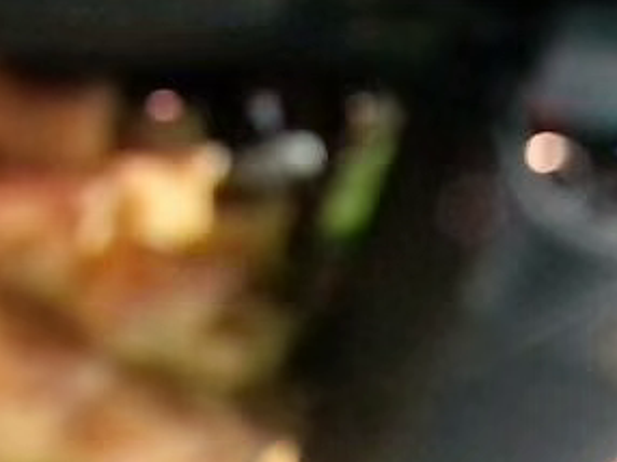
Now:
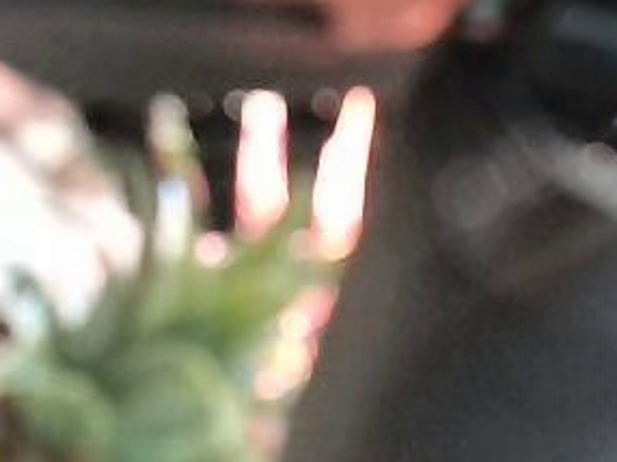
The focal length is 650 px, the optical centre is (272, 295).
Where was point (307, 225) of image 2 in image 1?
out of view
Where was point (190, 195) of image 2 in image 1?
hidden
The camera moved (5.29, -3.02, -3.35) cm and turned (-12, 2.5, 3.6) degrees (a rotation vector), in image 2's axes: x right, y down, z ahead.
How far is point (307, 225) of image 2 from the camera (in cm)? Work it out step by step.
Same point in image 1: out of view, so can't triangulate
Depth by eye ≈ 14.3 cm
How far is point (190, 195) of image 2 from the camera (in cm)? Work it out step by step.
Same point in image 1: hidden, so can't triangulate
Depth by eye ≈ 14.8 cm
